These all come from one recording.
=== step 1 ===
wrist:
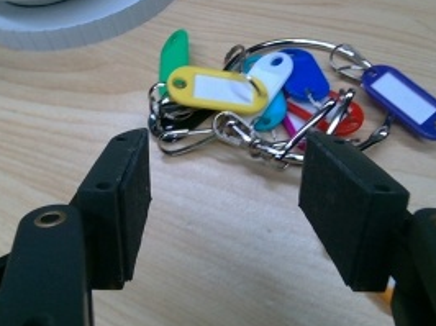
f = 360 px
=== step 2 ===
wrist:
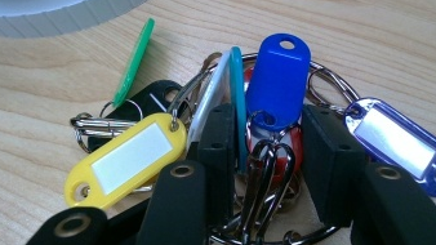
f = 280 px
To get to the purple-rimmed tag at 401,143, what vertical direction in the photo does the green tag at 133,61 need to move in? down
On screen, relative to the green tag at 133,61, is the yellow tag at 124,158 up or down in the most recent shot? down
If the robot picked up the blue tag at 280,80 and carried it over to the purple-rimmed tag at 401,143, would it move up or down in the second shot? down
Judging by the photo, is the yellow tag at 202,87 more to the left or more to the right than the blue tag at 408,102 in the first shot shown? left
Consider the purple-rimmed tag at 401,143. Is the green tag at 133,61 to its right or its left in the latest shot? left
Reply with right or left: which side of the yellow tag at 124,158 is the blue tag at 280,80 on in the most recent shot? right
